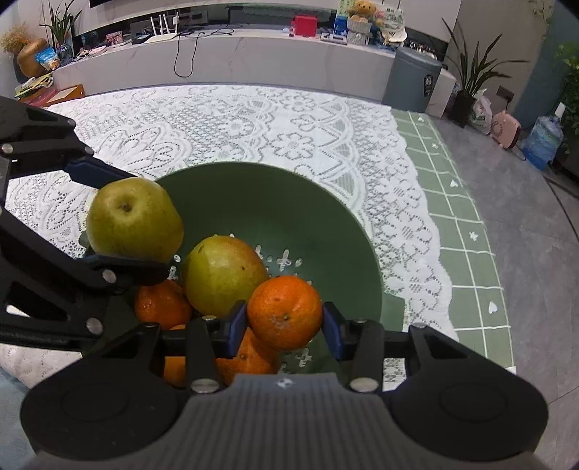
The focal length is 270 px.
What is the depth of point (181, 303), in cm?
18.7
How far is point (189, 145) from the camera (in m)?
0.349
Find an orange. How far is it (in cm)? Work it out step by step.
Position in the image: (284, 309)
Endpoints: (276, 277), (293, 349)
Size in pixels = √((293 − 276)² + (349 − 277)²) = 74 px
Physical size ≈ 3.8 cm
Depth = focal length × physical size / size in pixels = 270 × 3.8 / 74 = 13.9 cm
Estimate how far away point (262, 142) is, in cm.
35.8
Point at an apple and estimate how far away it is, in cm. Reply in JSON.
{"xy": [133, 219], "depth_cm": 12.5}
